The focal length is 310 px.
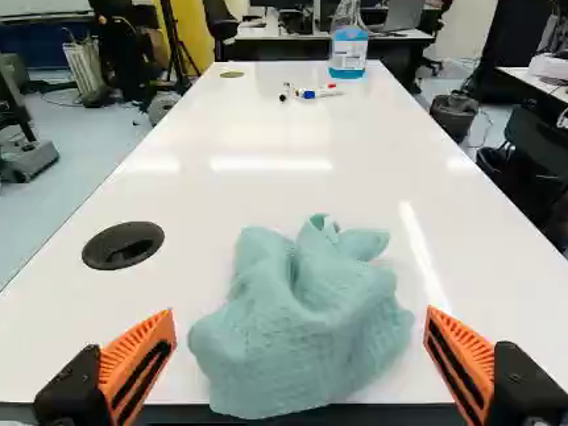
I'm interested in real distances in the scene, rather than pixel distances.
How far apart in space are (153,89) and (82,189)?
1.600m

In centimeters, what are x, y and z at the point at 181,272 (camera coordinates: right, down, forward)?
(-9.4, 5.5, 28.8)

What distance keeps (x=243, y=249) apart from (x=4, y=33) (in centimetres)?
600.9

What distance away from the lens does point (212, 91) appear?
2.706ft

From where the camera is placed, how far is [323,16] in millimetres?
1870

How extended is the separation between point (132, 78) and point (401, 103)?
3332mm

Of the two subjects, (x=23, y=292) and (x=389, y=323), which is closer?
(x=389, y=323)

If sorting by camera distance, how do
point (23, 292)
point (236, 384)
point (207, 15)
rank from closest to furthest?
point (236, 384), point (23, 292), point (207, 15)

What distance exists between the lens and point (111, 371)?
0.402 ft

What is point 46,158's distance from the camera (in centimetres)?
229.3

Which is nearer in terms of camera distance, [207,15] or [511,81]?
[511,81]

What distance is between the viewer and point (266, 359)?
0.571 feet

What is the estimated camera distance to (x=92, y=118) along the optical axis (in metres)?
3.221

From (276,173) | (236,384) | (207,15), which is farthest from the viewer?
(207,15)

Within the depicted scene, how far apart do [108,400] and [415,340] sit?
7.87 inches

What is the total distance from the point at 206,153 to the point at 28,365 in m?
0.367

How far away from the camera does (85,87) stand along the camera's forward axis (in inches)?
139.39

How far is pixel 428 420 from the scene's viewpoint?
0.196 metres

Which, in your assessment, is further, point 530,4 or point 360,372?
point 530,4

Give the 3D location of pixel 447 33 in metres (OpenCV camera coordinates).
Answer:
(2.227, -2.417, 4.438)

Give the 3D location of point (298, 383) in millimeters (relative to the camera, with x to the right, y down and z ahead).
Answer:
(9, 99, 174)

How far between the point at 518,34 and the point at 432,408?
4.044 m

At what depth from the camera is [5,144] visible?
2.218 metres
